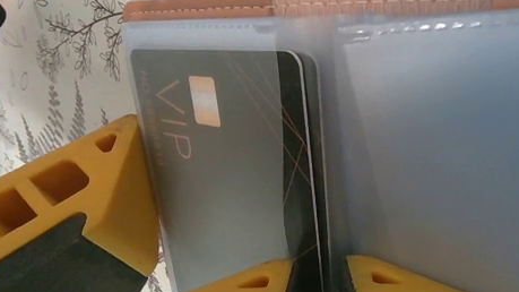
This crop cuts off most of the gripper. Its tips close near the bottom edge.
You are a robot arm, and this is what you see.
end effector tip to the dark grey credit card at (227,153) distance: 3.3 cm.
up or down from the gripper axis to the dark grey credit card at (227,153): Up.
